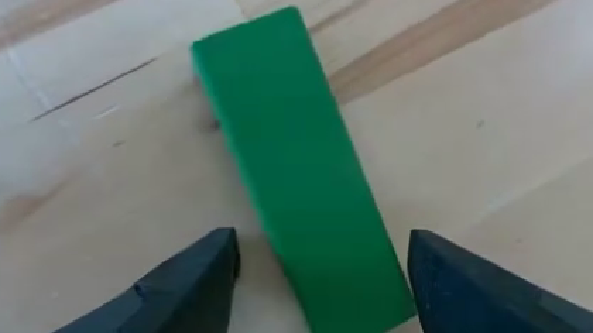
<question>Check whether the spot at (524, 47) lies at a greater depth than the spot at (321, 306).
(a) No (b) Yes</question>
<answer>b</answer>
<question>does the spot at (503, 88) sit further than 10 in away from the lens
(a) No (b) Yes</question>
<answer>a</answer>
<question>Which is more close to camera, the spot at (309, 10) or the spot at (590, 323)?
(a) the spot at (590, 323) (b) the spot at (309, 10)</question>
<answer>a</answer>
<question>Let me know the depth of the spot at (23, 270).
(a) 7.8 in (b) 3.8 in</question>
<answer>b</answer>
